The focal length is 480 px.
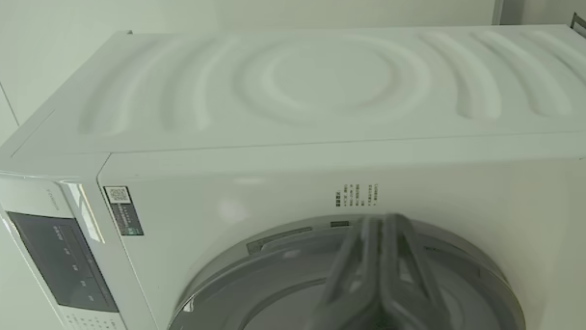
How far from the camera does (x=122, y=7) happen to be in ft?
3.122

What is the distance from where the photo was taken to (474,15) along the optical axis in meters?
0.957

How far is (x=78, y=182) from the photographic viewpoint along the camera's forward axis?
16.58 inches

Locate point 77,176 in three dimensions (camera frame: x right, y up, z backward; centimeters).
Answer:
(-17.2, -0.9, -42.4)

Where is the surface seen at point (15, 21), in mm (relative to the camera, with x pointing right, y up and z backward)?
(-501, 263, -975)

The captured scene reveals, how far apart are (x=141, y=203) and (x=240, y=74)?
0.204 meters

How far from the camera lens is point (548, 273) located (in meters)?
0.466

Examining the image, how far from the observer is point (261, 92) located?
53.2 cm

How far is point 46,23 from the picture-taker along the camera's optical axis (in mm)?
975

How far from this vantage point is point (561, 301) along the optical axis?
1.611 ft

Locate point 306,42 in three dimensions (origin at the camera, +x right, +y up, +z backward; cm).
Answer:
(1.7, 15.6, -62.1)

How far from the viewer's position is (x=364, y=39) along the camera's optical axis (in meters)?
0.626

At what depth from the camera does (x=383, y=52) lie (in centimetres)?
58.8
